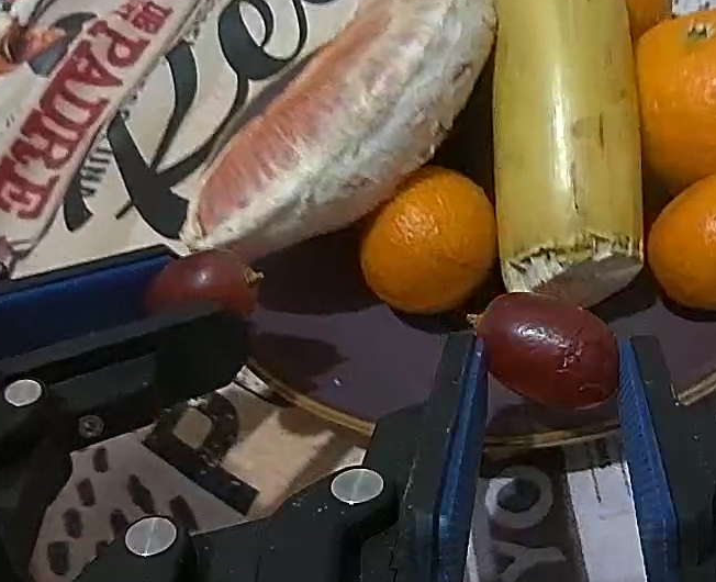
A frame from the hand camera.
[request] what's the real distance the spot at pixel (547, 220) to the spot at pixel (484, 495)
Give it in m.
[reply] about 0.066 metres
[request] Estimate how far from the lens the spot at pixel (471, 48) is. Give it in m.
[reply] about 0.154 metres
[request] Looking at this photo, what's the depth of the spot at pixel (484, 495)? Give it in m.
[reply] about 0.154 metres
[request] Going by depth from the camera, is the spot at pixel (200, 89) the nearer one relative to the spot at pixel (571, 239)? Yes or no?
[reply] no
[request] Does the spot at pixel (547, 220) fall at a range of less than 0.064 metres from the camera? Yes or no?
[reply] no
